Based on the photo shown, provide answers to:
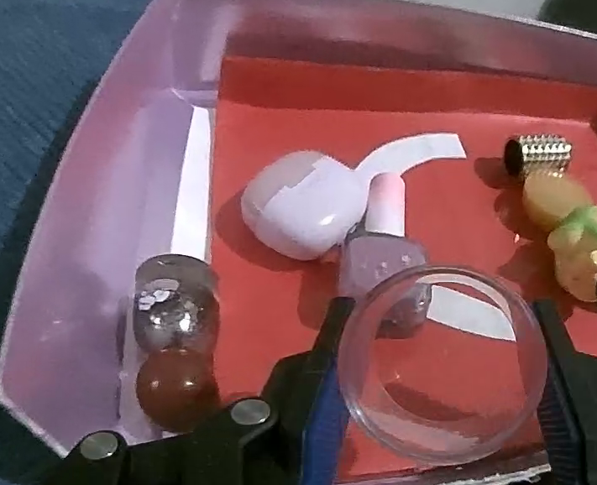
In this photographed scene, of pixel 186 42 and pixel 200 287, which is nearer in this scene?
pixel 200 287

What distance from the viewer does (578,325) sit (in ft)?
0.663

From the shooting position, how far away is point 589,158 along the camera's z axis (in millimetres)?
282

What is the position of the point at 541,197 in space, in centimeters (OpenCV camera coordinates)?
(11.9, -2.1, 23.5)

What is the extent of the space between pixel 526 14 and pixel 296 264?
1605mm

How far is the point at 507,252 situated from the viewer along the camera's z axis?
0.229 m

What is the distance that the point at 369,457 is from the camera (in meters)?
0.158

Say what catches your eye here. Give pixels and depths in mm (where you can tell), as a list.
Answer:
- lilac polish bottle (383, 268)
- clear round cup (442, 372)
- pink tray (93, 184): 166 mm

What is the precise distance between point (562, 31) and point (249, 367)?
0.840 ft

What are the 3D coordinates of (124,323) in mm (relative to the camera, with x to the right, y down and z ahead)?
(-66, 30, 184)

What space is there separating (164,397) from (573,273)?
0.167 meters

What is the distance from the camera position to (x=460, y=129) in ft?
0.944

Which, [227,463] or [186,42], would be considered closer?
[227,463]

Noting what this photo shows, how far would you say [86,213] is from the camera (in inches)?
6.26

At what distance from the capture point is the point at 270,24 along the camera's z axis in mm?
259

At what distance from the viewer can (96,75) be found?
0.290 meters

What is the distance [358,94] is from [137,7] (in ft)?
0.658

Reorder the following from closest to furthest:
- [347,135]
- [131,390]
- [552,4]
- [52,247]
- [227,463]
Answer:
[227,463], [52,247], [131,390], [347,135], [552,4]
